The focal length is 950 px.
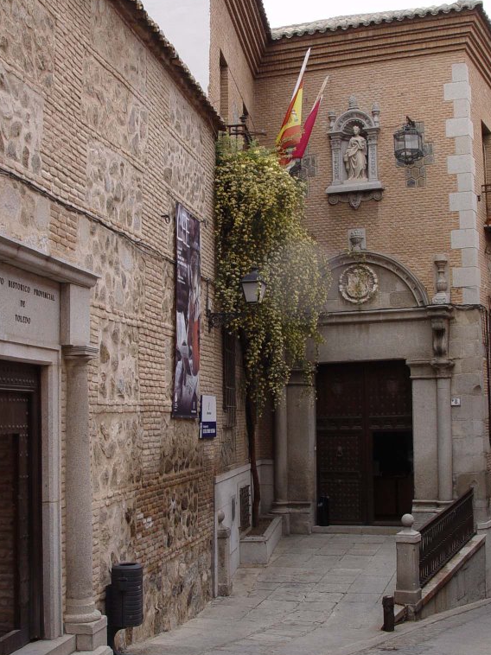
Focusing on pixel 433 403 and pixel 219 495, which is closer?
pixel 219 495

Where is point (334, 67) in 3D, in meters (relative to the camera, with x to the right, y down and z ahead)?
(1.64, -4.76, 17.21)

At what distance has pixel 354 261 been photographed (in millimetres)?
16795

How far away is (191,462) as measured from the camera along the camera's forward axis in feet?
38.1

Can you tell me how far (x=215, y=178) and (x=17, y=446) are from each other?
6.52 m

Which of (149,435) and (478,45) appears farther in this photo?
(478,45)

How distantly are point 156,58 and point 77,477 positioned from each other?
4957mm

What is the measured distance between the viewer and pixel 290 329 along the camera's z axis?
14.4 m

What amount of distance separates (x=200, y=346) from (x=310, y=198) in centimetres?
583

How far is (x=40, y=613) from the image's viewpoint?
776 cm

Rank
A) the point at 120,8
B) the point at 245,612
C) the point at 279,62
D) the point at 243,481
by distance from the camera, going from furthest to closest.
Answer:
the point at 279,62 > the point at 243,481 > the point at 245,612 > the point at 120,8

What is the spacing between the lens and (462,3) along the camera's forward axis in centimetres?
1635

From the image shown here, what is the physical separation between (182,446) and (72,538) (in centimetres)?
330

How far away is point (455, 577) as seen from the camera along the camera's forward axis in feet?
45.1

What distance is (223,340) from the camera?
13.6 metres

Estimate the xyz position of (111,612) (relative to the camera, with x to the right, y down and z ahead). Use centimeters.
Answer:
(-120, 254, 853)

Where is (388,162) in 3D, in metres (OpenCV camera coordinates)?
(2.55, -2.95, 16.76)

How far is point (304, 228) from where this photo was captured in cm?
1703

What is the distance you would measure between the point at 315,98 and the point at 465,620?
957 cm

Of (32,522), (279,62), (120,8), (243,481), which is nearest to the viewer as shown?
(32,522)

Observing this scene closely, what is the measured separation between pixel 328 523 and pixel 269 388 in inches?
137

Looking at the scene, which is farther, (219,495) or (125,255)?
(219,495)

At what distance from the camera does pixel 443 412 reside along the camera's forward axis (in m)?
15.9
